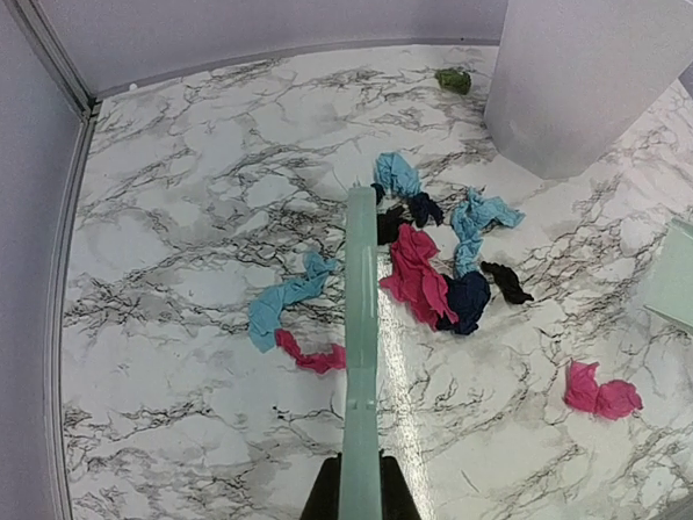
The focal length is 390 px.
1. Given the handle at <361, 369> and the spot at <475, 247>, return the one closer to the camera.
The handle at <361, 369> is nearer.
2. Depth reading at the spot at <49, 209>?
Estimated at 43.9 centimeters.
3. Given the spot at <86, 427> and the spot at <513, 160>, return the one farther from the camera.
Probably the spot at <513, 160>.
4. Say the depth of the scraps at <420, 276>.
36.0 centimeters, roughly.
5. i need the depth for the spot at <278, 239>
Approximately 40.8 centimeters.
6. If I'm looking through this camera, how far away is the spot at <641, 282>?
The camera is 38.5 centimeters from the spot at <641, 282>.
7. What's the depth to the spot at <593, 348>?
Close to 35.6 centimeters.
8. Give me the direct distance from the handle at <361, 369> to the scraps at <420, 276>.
Estimated: 25.8 centimeters.
